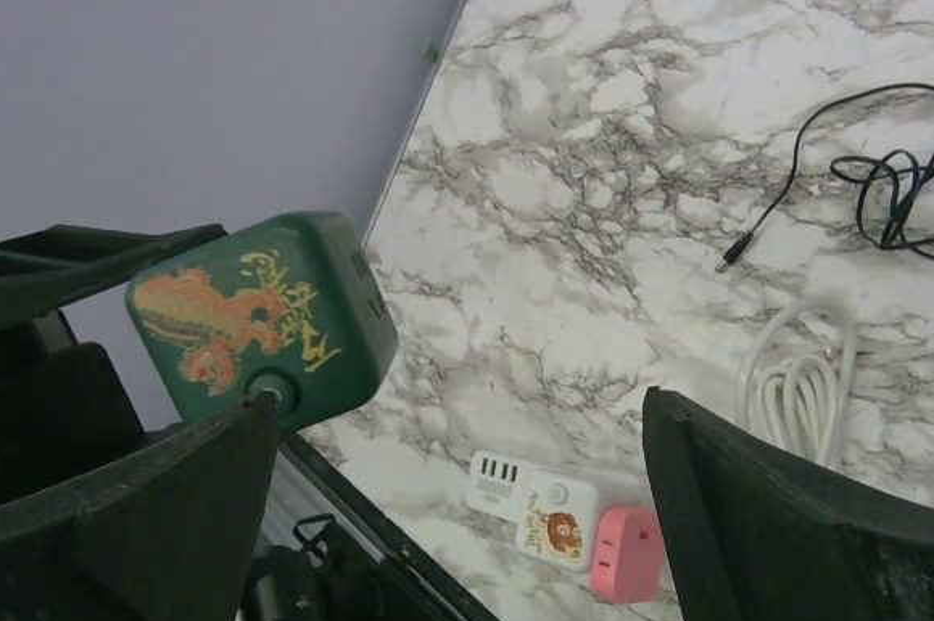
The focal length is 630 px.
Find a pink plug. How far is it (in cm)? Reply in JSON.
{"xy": [628, 562], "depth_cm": 38.5}
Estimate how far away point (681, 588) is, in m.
0.122
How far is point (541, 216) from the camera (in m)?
0.587
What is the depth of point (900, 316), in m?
0.384
